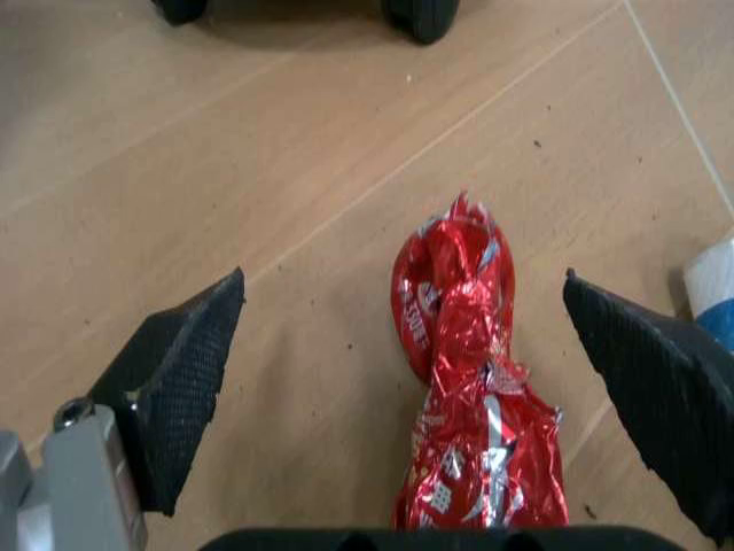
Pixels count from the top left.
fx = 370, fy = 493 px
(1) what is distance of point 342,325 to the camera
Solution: Around 18.5 cm.
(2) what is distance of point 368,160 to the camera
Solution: The camera is 24.3 cm from point 368,160.
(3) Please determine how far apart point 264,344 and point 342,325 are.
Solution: I'd say 3.9 cm.
